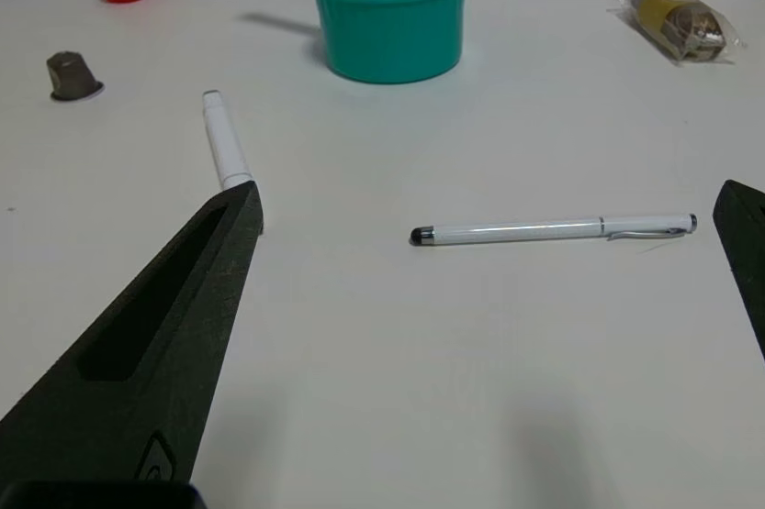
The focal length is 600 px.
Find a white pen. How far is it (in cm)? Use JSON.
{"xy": [554, 230], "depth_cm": 30.4}
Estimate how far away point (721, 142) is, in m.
0.374
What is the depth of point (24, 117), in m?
0.421
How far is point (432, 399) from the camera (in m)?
0.233
